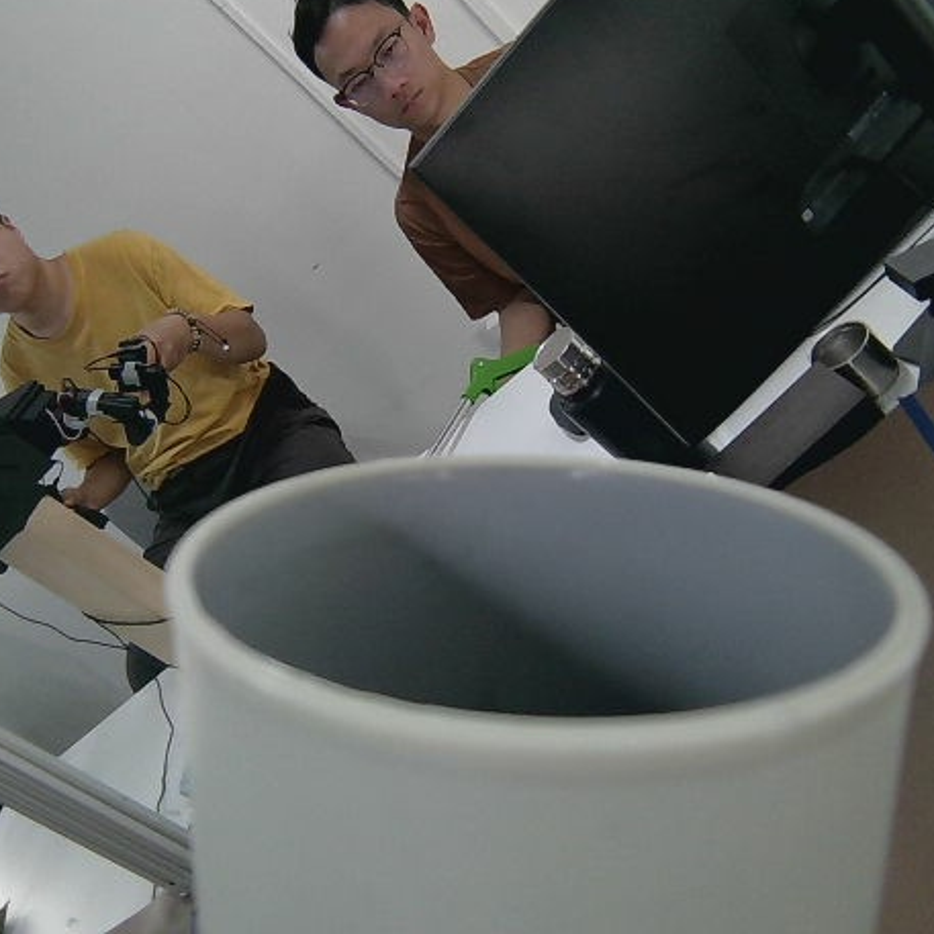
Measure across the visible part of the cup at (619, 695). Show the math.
Physical span ≈ 6.9 cm
Opposite edges: (187, 695), (908, 695)
Apparent span = 908 - 187 = 721 px
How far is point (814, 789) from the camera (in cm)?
8.1
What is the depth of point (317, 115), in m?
2.46
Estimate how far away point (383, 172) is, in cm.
253.0
